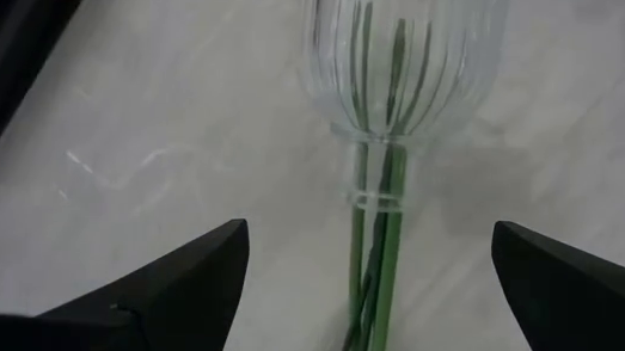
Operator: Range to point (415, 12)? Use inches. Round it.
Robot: 5 inches.
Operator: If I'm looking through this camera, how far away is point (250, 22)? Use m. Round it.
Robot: 0.15 metres.
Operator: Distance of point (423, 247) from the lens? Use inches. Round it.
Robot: 6 inches.
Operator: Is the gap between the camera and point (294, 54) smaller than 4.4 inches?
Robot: No.
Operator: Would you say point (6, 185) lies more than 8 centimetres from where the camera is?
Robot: Yes.
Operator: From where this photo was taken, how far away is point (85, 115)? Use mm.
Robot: 167 millimetres.
